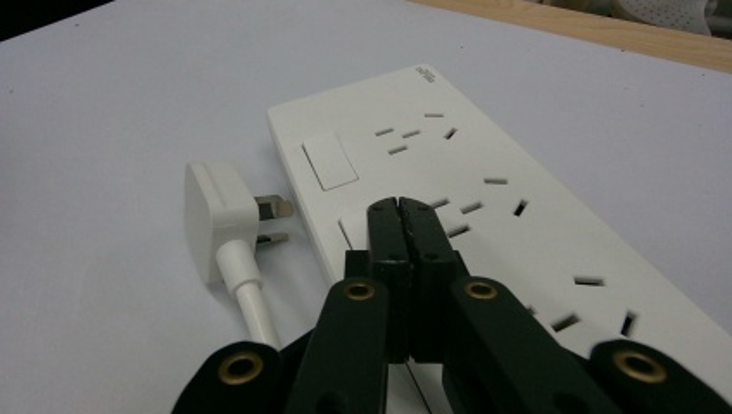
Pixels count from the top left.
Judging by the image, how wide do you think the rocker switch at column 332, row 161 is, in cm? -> 1.3 cm
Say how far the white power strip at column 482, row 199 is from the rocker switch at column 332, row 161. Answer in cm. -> 5.7 cm
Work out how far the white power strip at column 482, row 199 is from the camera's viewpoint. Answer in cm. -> 12.6 cm
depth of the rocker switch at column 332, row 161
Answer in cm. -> 14.3 cm
